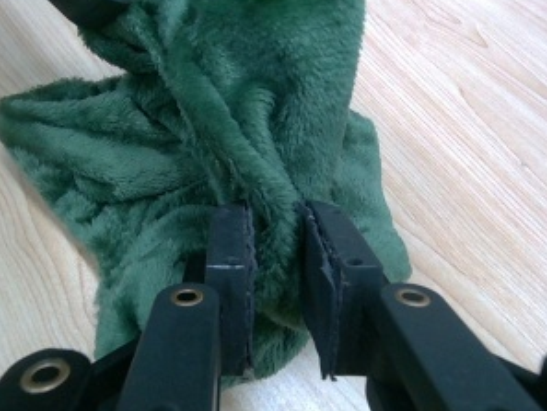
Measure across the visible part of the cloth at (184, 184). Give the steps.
Actual size ≈ 13.8 cm
Edges: (51, 207), (378, 153)
Apparent size = √((378 - 51)² + (207 - 153)²) = 331 px
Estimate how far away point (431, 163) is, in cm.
21.0
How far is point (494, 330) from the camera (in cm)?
17.0
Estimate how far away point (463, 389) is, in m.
0.050
